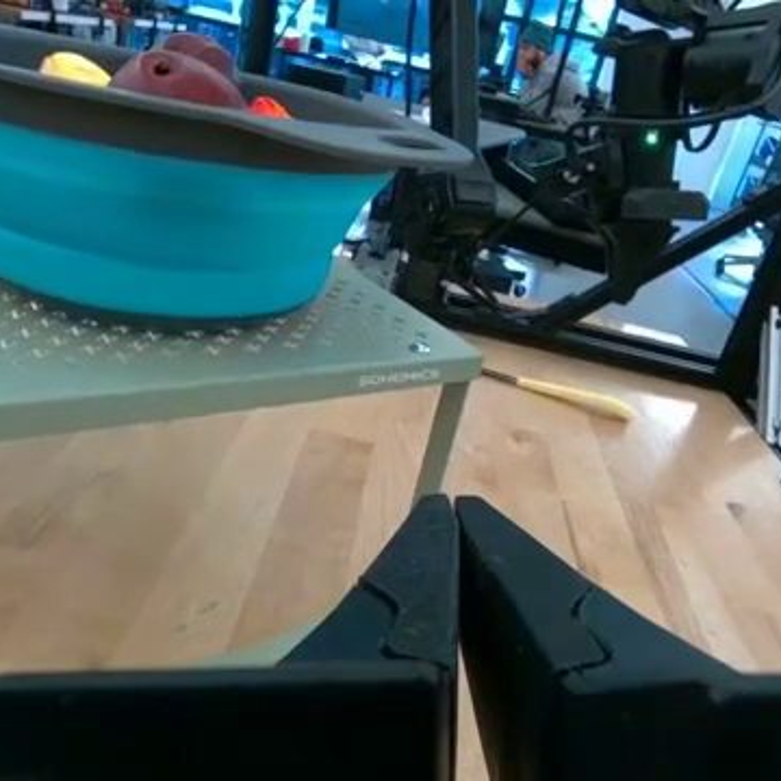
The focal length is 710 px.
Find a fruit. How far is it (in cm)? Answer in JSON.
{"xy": [168, 74], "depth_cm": 19.6}
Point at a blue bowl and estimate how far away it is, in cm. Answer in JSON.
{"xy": [157, 207], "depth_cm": 20.5}
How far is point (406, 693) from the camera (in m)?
0.035
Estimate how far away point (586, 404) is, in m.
0.663
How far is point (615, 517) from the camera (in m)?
0.500
